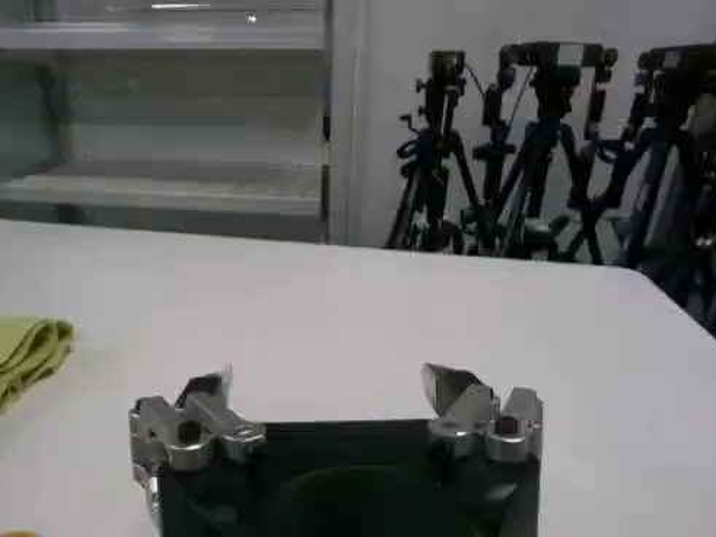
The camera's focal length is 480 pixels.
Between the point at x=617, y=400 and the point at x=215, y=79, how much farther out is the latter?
1.02 meters
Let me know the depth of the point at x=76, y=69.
1.40 meters
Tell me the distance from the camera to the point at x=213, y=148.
1.46 meters
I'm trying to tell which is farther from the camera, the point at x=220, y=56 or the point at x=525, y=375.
the point at x=220, y=56
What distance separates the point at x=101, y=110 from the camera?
1.44 meters
